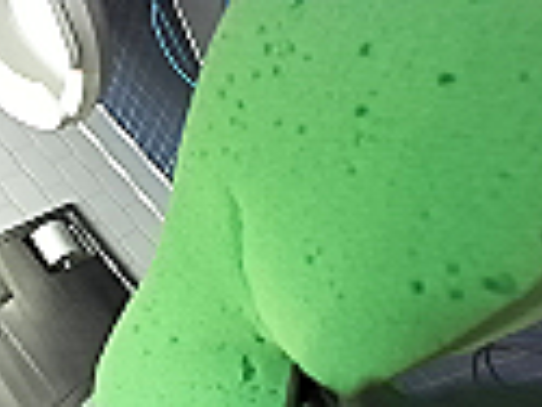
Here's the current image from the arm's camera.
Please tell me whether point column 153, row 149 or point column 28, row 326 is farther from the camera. point column 153, row 149
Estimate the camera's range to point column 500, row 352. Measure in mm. 871
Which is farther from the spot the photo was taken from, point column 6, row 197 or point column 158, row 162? point column 158, row 162
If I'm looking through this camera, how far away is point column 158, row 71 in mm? 996
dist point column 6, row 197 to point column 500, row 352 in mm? 1282
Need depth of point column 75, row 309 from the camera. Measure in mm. 911
